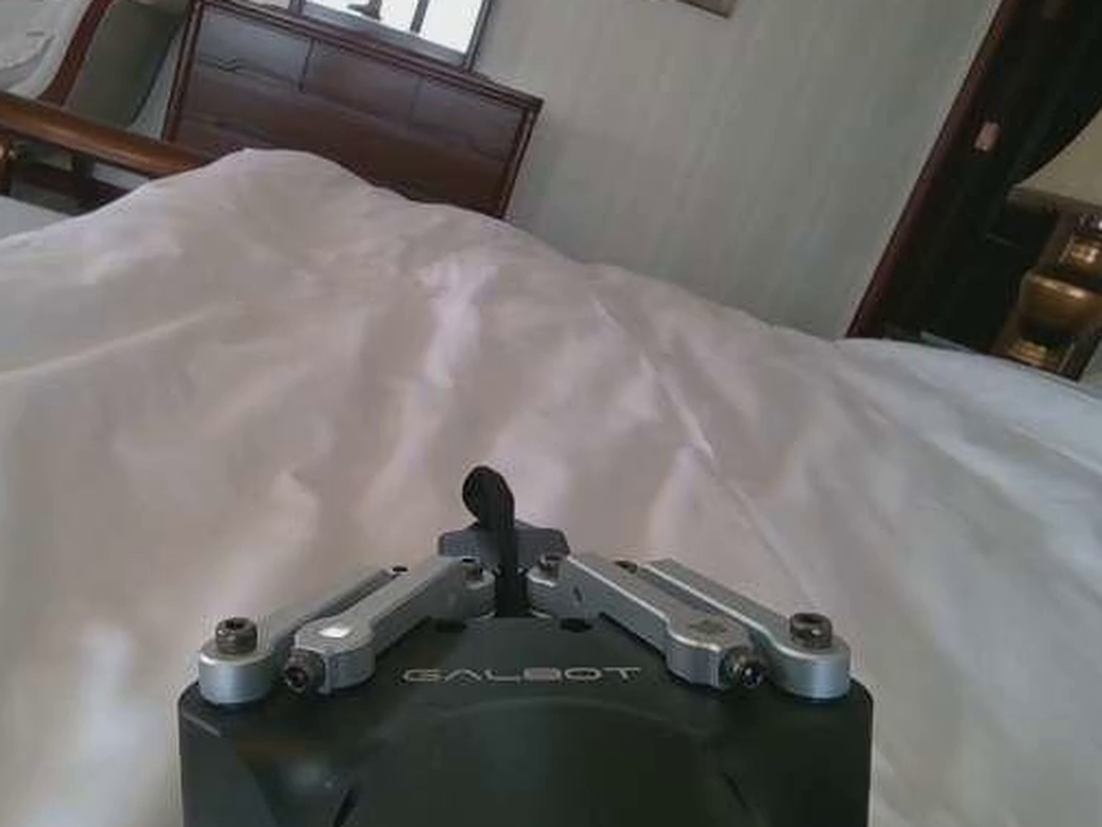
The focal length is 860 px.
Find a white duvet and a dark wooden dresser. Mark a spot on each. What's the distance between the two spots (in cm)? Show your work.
White duvet: pixel (60, 446), depth ≈ 31.1 cm
Dark wooden dresser: pixel (428, 129), depth ≈ 280.7 cm
Difference across the image ≈ 75.0 cm
Depth difference = 280.7 - 31.1 = 249.6 cm
Total distance = sqrt(difference across the image^2 + depth difference^2) = sqrt(75.0^2 + 249.6^2) = 260.6 cm
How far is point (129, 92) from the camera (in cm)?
293.2
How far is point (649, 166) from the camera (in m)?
3.362
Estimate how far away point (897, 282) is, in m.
3.377
